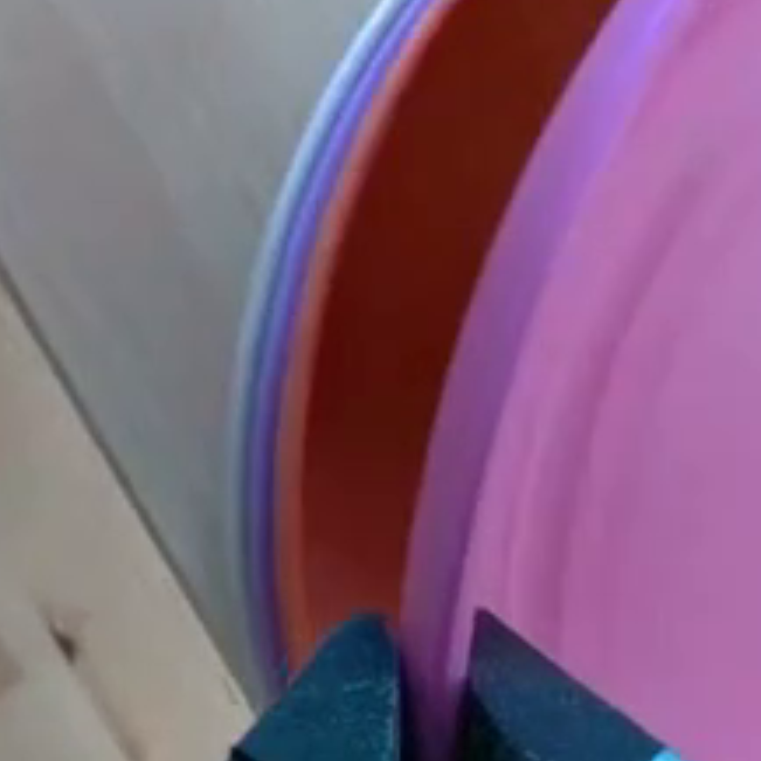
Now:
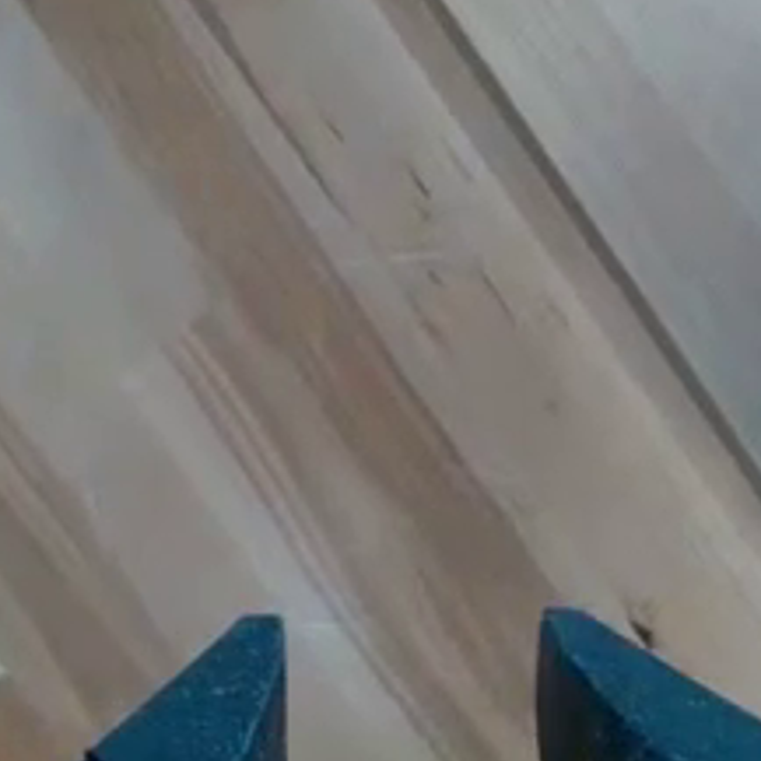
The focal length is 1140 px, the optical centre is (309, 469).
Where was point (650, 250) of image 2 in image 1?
[24, 209]
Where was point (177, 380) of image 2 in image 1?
out of view
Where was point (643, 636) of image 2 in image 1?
[64, 646]
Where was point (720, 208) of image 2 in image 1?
[122, 166]
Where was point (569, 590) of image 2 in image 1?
out of view
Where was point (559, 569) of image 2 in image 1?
out of view
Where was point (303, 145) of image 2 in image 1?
out of view
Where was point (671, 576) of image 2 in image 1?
[100, 580]
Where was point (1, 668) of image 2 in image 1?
out of view
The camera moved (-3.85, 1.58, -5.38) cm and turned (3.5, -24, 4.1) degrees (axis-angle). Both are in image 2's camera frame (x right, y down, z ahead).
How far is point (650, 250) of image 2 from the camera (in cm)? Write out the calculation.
Same point in image 1: (24, 209)
Lens distortion: small
Without the rotation = (24, 209) rotated by (-3.5, 24, -4.1) degrees = (495, 290)
Parallax in x = 495 − 650 = -155 px
Pixels from centre = 495 − 309 = 186 px
Depth = (focal length × move right − pixels from centre × move ahead) / parallax = (1140 × (-3.85) − 186 × (-5.38)) / (-155) = (-4389 − (-1000.68)) / (-155) = -3388.32 / (-155) = 21.9 cm
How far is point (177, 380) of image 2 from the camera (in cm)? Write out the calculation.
Same point in image 1: out of view, so can't triangulate
Depth ≈ 36.8 cm
